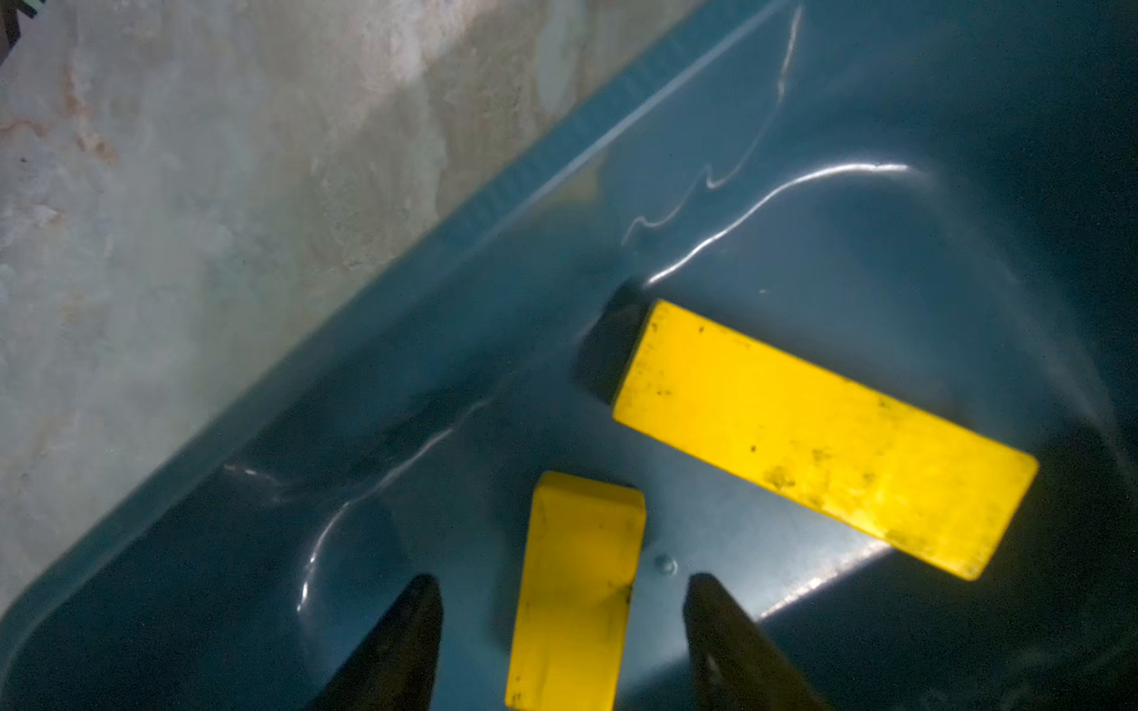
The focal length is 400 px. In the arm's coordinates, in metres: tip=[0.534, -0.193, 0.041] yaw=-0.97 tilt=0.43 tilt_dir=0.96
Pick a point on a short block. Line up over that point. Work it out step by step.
Short block: pixel (576, 591)
Going straight down, the gripper lands at: (567, 569)
Gap right in the image ≈ 0.002 m
Gap up in the image ≈ -0.005 m
Image right, in the arm's axes = (cos(yaw), sin(yaw)) = (cos(-0.97), sin(-0.97)) = (0.565, -0.825)
Image up, in the arm's axes = (-sin(yaw), cos(yaw)) = (0.825, 0.565)
Move = gap right × image right + gap up × image up = 0.002 × (0.565, -0.825) + (-0.005) × (0.825, 0.565) = (-0.003, -0.004) m
Goal = tip + move = (0.534, -0.193) + (-0.003, -0.004) = (0.531, -0.197) m
Distance to move = √((-0.003)² + (-0.004)²) = 0.005 m
Lined up before moving (within 0.02 m)? 0.005 < 0.02, so yes
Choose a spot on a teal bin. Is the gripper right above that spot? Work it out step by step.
Teal bin: pixel (893, 111)
Going straight down, the gripper lands at: (567, 569)
Gap right in the image ≈ 0.069 m
Gap up in the image ≈ 0.098 m
Image right, in the arm's axes = (cos(yaw), sin(yaw)) = (cos(-0.97), sin(-0.97)) = (0.565, -0.825)
Image up, in the arm's axes = (-sin(yaw), cos(yaw)) = (0.825, 0.565)
Move = gap right × image right + gap up × image up = 0.069 × (0.565, -0.825) + 0.098 × (0.825, 0.565) = (0.120, -0.002) m
Goal = tip + move = (0.534, -0.193) + (0.120, -0.002) = (0.654, -0.195) m
Distance to move = √(0.120² + (-0.002)²) = 0.120 m
Lined up (within 0.02 m)? 0.120 ≥ 0.02, so no
